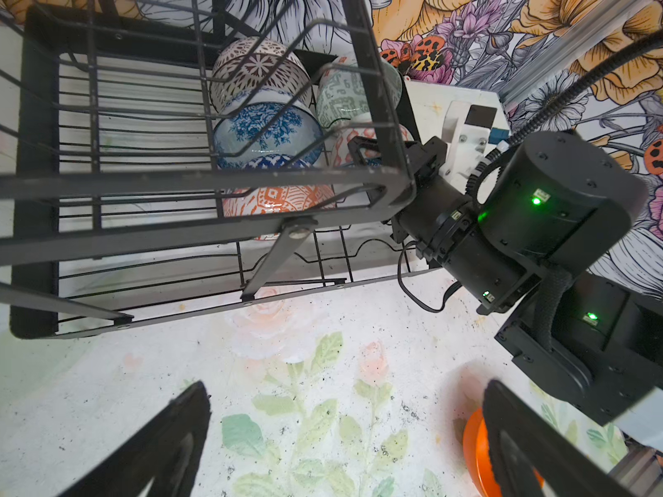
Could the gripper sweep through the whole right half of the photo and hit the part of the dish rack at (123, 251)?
no
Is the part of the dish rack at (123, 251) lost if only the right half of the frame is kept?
yes
